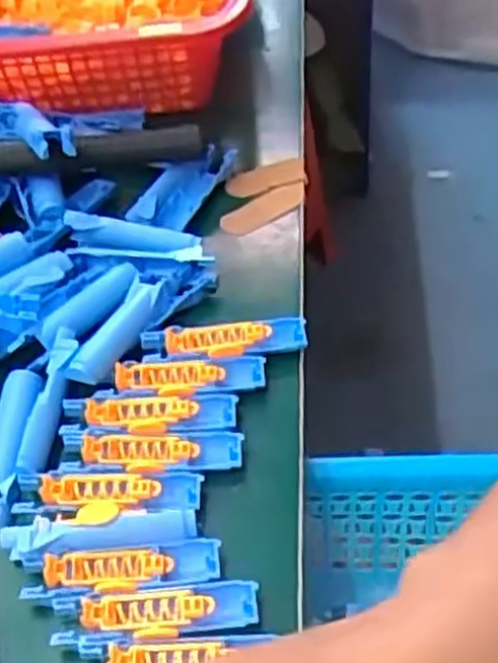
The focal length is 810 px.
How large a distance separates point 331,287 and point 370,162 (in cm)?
28.9

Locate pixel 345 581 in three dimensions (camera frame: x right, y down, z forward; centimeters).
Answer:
(5.0, 13.1, 40.9)

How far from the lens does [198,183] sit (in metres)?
0.48

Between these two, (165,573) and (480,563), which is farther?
(165,573)

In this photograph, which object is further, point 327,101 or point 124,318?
point 327,101

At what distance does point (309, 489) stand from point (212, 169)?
0.20 m

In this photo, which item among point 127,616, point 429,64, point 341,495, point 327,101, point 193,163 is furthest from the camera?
point 429,64

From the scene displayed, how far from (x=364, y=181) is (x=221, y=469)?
1413 millimetres

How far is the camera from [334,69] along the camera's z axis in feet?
4.62

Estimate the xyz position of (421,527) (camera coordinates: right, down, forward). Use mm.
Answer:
(85, 98, 391)

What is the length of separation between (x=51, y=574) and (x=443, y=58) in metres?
1.93

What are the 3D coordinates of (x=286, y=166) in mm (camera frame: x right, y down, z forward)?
(22, -95, 488)

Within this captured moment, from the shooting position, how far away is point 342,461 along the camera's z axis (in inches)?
14.78

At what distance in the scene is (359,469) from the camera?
0.37 metres

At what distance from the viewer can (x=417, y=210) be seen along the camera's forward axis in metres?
1.73

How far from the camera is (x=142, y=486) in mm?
327

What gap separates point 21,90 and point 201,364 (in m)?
0.23

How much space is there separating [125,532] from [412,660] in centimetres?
15.4

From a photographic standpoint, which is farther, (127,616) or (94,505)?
(94,505)

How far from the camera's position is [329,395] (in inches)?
62.59

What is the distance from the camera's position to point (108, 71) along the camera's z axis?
19.01 inches

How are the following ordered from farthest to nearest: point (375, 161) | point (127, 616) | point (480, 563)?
point (375, 161) > point (127, 616) > point (480, 563)

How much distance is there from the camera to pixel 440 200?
1776mm
